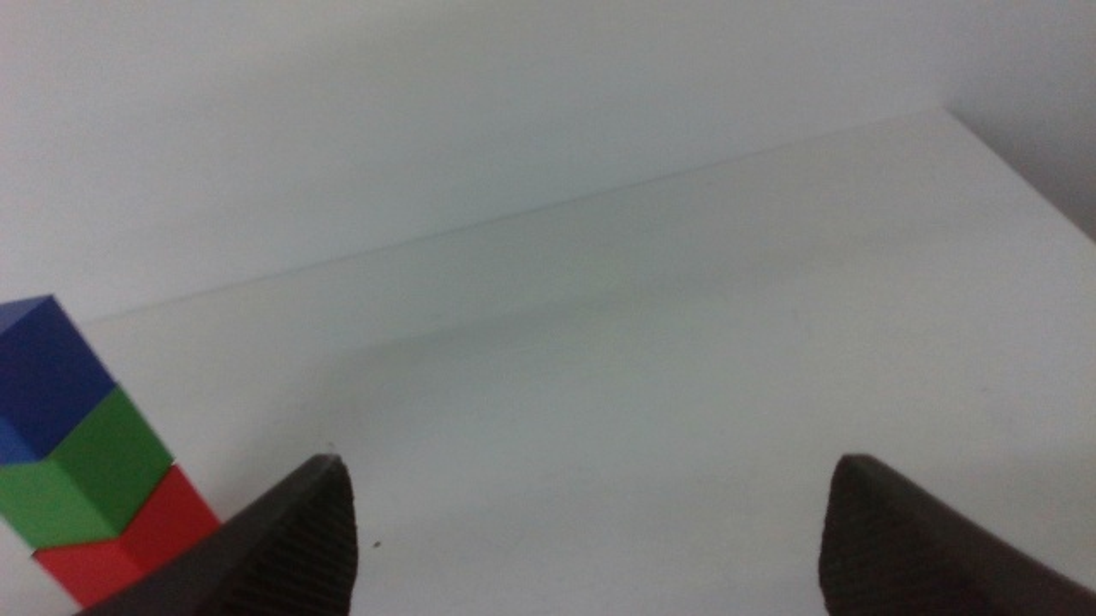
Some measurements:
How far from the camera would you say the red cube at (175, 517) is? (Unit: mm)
Depth: 376 millimetres.

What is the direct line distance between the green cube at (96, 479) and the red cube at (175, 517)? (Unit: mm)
Just about 49 millimetres.

